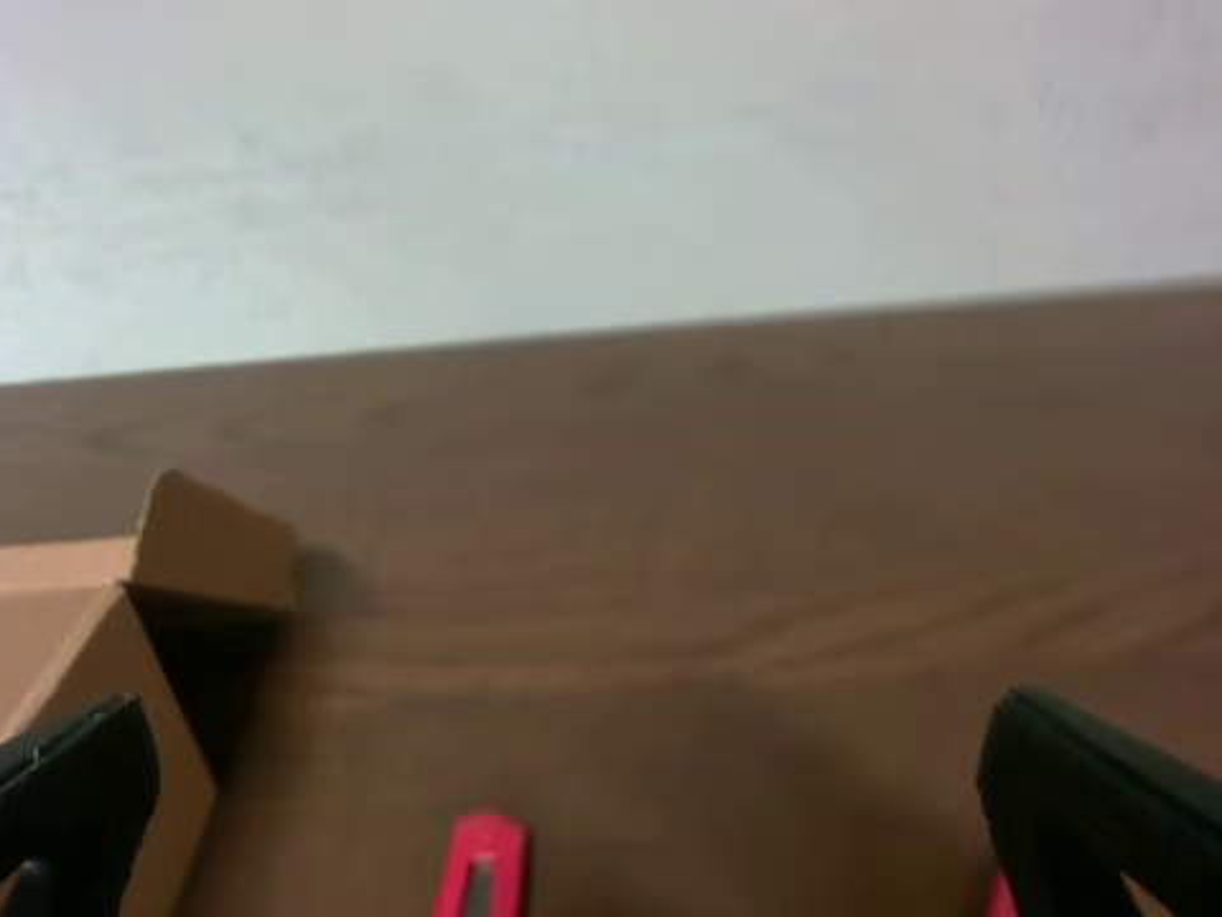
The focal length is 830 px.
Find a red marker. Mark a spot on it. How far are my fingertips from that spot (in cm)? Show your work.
Where the fingertips would meet: at (540, 758), depth ≈ 9.5 cm
Red marker: at (484, 880), depth ≈ 25.4 cm
Forward = object depth - fingertip depth = 25.4 - 9.5 = 15.9 cm
Right of the fingertips ≈ -1.8 cm
Down from the fingertips ≈ 9.7 cm
Distance = √(forward² + right² + down²) = √(15.9² + (-1.8)² + 9.7²) = 18.7 cm
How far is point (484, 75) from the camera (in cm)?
51.2
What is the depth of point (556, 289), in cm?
58.3
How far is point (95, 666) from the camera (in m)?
0.229
